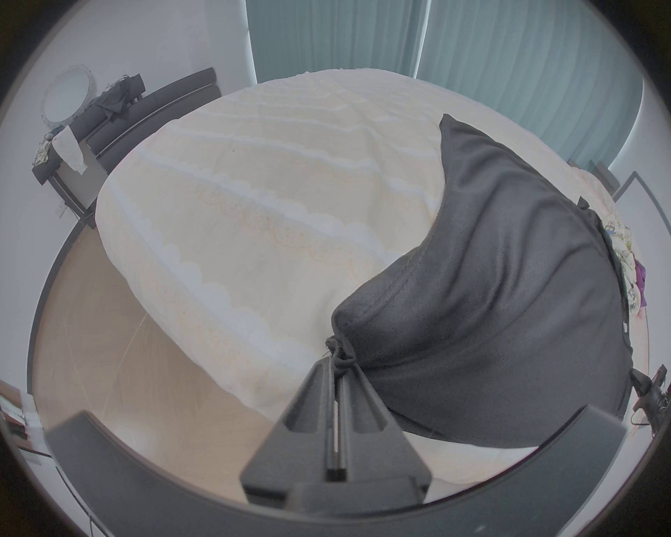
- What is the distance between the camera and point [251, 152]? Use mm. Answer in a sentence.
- It's 164mm away.
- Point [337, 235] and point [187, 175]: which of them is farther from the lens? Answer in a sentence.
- It's point [187, 175].
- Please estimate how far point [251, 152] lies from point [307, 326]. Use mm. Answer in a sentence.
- The distance is about 187mm.
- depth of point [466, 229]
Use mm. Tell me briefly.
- 117mm, roughly.
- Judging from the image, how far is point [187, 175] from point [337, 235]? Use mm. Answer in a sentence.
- It's about 179mm.
